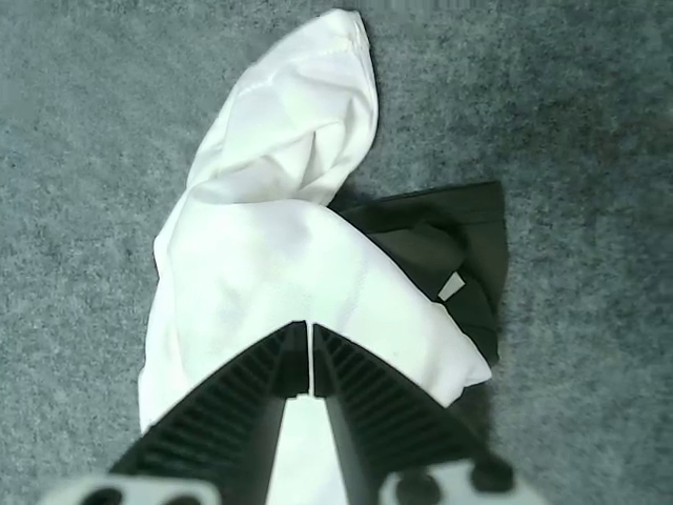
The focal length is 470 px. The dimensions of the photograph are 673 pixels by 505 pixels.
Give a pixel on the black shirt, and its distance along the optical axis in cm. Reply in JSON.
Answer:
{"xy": [463, 254], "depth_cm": 22.5}

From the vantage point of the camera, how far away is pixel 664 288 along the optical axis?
0.737 ft

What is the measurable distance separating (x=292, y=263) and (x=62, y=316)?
17.2 cm

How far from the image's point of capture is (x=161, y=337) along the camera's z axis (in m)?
0.237

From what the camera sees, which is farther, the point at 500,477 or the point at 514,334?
the point at 514,334

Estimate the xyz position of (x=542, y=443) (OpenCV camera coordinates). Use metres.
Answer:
(0.106, 0.097, 0.243)

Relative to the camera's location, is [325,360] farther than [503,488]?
Yes

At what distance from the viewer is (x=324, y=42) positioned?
227mm

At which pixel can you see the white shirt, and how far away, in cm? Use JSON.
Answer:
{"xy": [274, 242], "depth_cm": 21.3}

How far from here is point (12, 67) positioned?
282mm

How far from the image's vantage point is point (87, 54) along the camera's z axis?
0.272 metres

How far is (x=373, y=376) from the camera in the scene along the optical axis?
110 millimetres

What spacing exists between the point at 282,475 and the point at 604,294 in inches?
6.85

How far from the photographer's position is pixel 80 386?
0.970 ft

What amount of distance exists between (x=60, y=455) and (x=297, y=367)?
10.39 inches

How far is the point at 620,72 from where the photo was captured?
21.7 cm

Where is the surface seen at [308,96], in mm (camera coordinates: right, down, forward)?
(-12, -75, 226)

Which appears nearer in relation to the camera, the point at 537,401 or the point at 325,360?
the point at 325,360

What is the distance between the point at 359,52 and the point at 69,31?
0.172m
